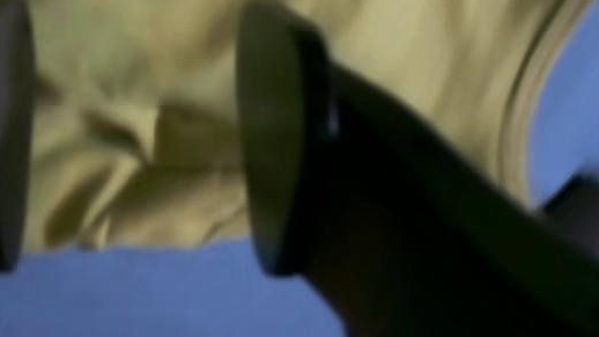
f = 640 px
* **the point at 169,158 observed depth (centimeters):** 18
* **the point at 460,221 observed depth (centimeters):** 7
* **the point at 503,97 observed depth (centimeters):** 24
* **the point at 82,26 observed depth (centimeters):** 16
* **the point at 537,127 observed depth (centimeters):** 25
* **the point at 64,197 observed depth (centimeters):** 17
